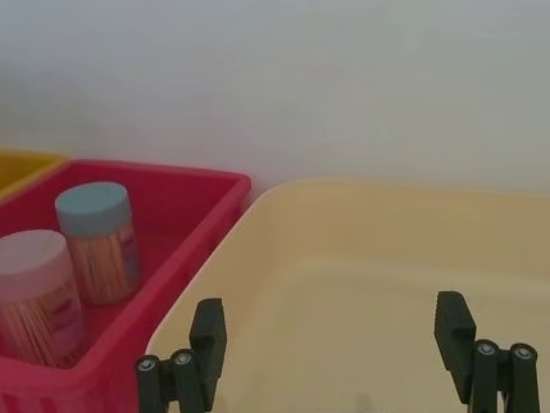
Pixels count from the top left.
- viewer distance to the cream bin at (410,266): 0.386 m
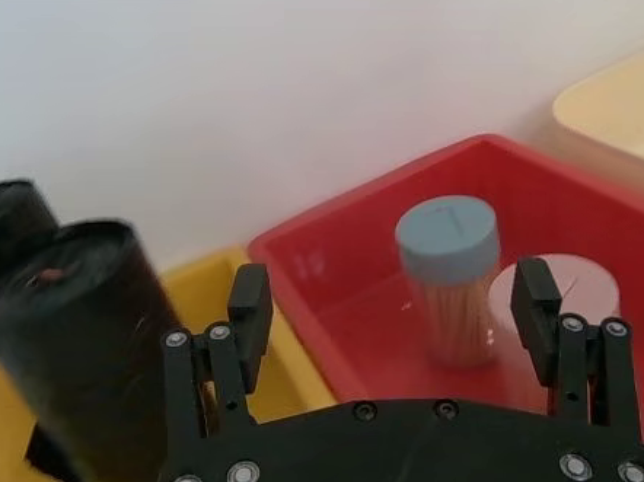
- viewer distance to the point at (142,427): 0.183 m
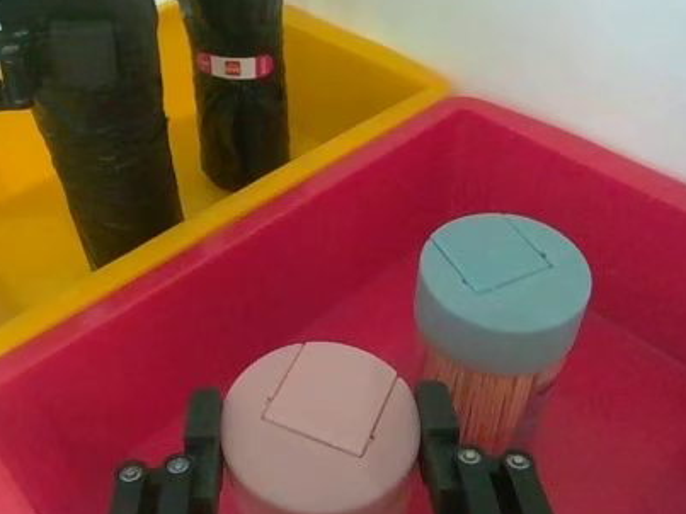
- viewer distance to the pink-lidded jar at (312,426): 0.155 m
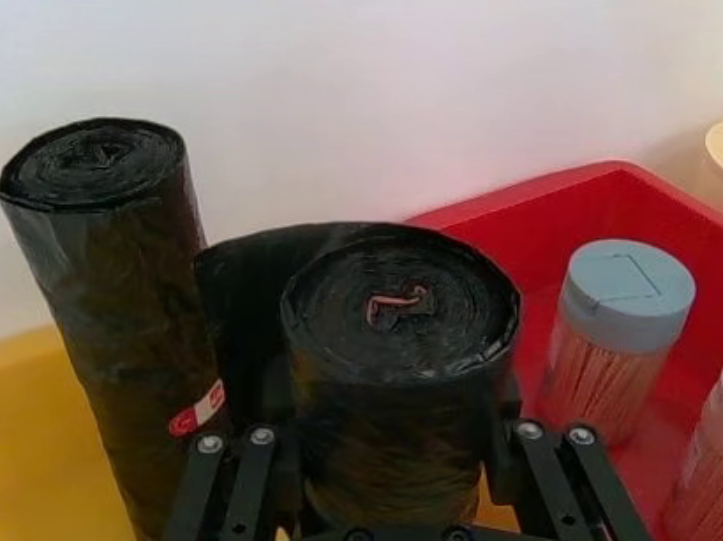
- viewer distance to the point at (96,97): 0.249 m
